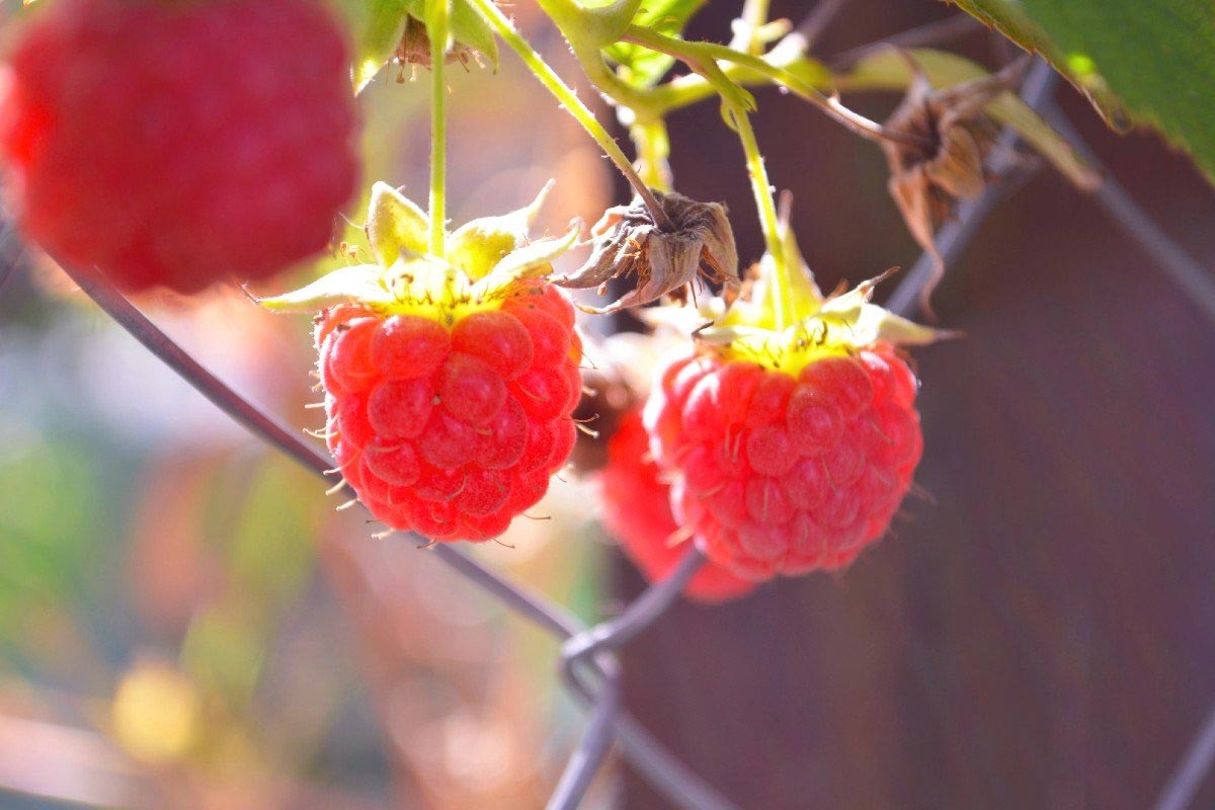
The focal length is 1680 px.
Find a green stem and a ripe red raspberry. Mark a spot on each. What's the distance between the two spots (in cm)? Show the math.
Green stem: at (771, 74), depth ≈ 11.7 cm
Ripe red raspberry: at (786, 455), depth ≈ 12.0 cm
Difference across the image ≈ 2.7 cm
Depth difference = 12.0 - 11.7 = 0.3 cm
Distance = sqrt(difference across the image^2 + depth difference^2) = sqrt(2.7^2 + 0.3^2) = 2.7 cm
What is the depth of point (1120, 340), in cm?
17.2
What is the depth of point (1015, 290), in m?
0.180
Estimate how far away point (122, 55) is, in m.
0.086
